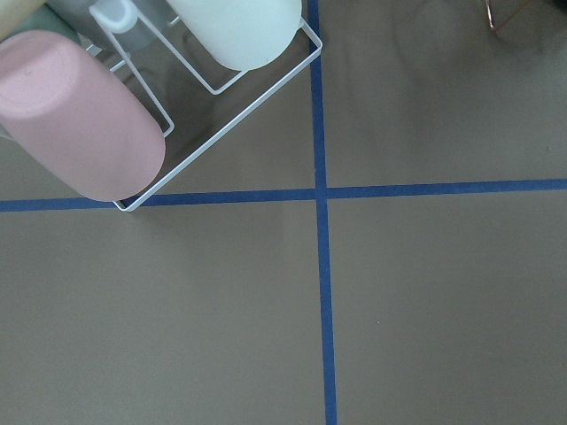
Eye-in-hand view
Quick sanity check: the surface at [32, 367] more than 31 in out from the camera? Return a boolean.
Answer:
False
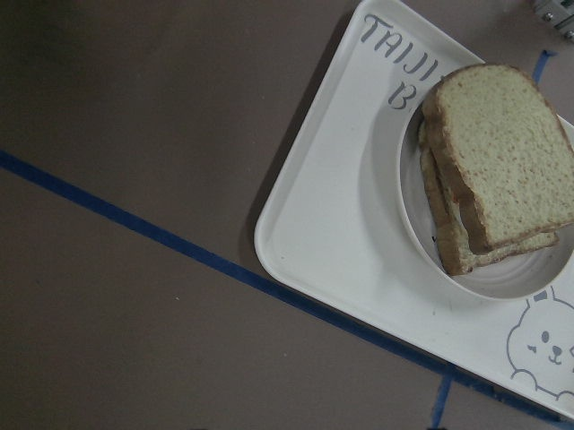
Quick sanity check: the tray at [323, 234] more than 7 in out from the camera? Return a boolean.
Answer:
True
